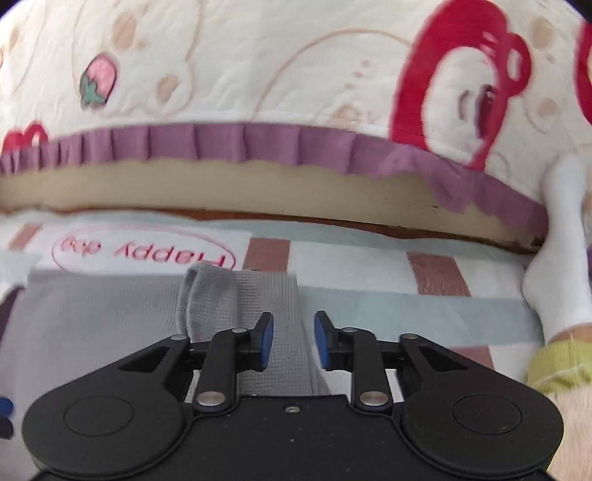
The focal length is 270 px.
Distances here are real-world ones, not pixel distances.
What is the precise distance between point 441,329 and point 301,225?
7.82 inches

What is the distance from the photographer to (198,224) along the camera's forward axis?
0.332m

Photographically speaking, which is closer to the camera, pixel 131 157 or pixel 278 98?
pixel 278 98

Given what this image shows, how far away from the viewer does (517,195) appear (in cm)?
26.4

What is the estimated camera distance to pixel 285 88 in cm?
23.2

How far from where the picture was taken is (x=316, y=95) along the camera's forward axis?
231mm

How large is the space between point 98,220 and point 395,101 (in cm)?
40.2

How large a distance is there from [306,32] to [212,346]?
25.8 centimetres

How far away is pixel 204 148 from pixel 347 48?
18.6cm

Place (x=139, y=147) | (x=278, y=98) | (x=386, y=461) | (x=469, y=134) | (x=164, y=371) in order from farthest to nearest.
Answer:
1. (x=139, y=147)
2. (x=278, y=98)
3. (x=469, y=134)
4. (x=164, y=371)
5. (x=386, y=461)

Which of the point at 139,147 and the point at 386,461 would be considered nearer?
the point at 386,461

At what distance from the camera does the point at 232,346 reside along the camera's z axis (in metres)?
0.084

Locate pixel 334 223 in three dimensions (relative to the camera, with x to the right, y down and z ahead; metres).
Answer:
(0.055, -0.039, 0.341)

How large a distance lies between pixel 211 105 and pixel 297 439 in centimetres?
29.3

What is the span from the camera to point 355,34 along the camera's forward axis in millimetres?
184

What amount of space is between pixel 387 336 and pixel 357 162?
16.7cm

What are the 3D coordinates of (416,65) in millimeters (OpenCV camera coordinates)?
(109, -163, 179)

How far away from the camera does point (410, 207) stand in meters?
0.317

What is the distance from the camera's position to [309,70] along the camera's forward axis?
0.217 meters

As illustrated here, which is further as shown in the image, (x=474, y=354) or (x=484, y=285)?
(x=484, y=285)

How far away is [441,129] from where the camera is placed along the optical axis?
7.47 inches

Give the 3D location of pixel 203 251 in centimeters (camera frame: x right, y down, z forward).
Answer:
(-9.6, -0.3, 29.7)

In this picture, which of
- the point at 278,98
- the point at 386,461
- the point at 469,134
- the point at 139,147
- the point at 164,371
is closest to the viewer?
the point at 386,461
